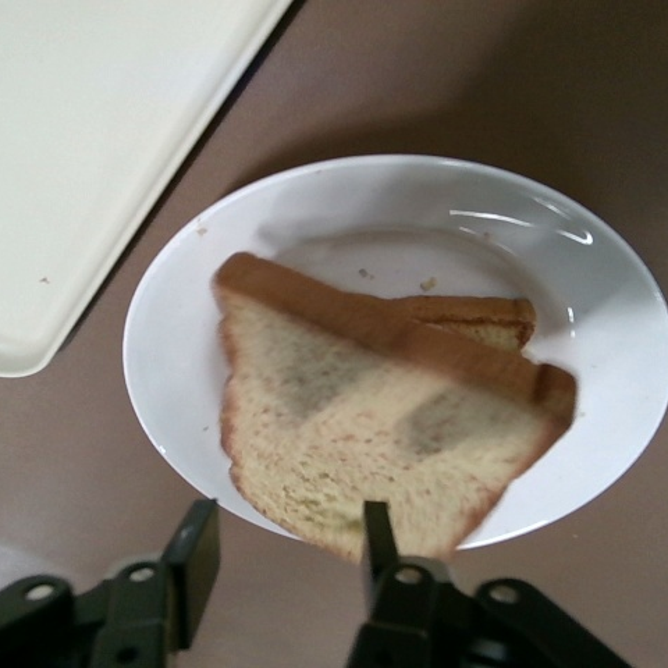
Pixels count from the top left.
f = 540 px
Q1. In the direction the fingers point, how far is the plate at (576,279) ahead of the jaws?
A1. Still 3.2 cm.

Q2. Before grasping the plate at (576,279), what lateral and vertical alignment move is needed?
A2. The offset is 9.8 cm to the right and 7.7 cm up.

